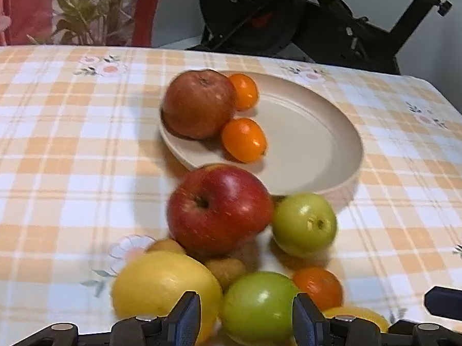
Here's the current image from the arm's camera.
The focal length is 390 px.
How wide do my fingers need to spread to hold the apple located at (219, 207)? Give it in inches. About 2.6 in.
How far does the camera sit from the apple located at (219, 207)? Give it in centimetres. It's about 23.2 cm away.
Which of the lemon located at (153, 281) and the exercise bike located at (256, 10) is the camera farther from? The farther one is the exercise bike.
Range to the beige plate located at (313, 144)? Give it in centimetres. 38.1 cm from the camera.
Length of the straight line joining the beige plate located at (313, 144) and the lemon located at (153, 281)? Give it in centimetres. They're about 24.7 cm apart.
